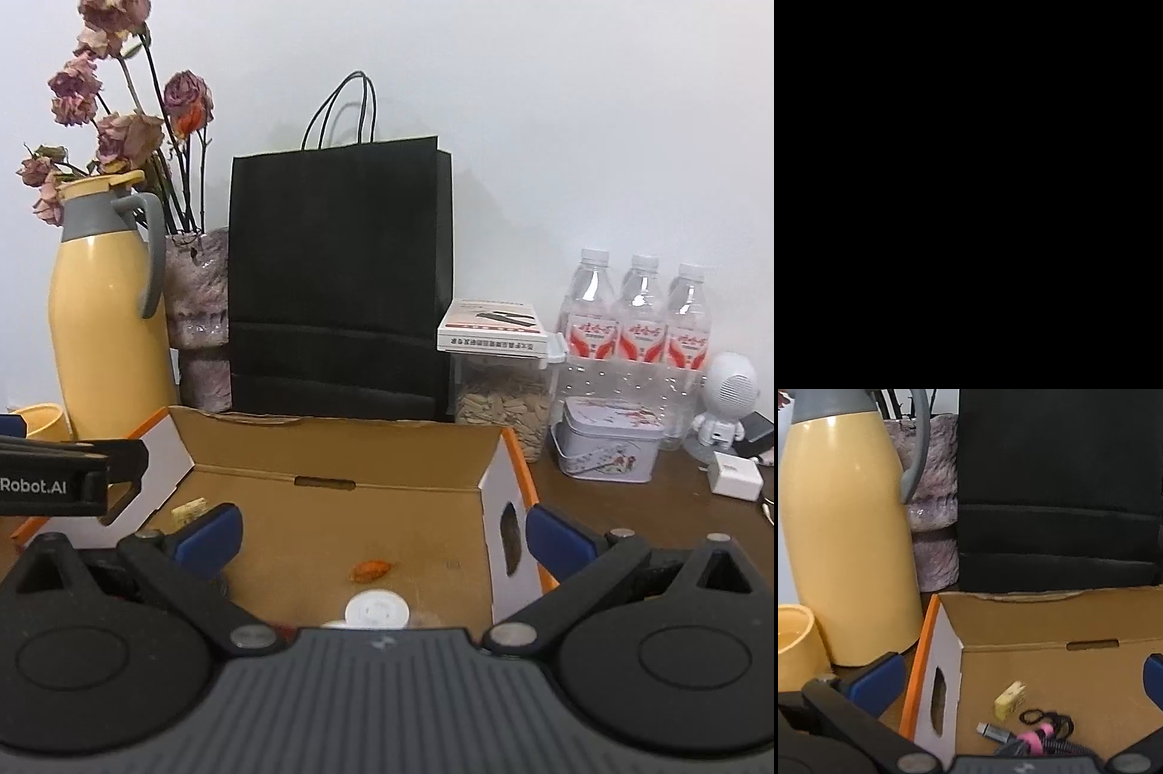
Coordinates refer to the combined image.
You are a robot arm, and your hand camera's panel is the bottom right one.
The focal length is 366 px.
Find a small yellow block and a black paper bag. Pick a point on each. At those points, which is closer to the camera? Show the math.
Small yellow block: pixel (1009, 701), depth: about 28.8 cm
Black paper bag: pixel (1064, 466), depth: about 42.3 cm
Depths: 28.8 < 42.3
Answer: small yellow block
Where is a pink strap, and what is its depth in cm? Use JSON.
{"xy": [1032, 741], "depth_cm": 24.9}
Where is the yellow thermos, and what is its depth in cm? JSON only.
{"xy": [847, 530], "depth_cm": 30.2}
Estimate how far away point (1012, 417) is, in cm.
40.8
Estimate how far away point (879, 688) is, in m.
0.115
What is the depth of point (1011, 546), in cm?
46.7
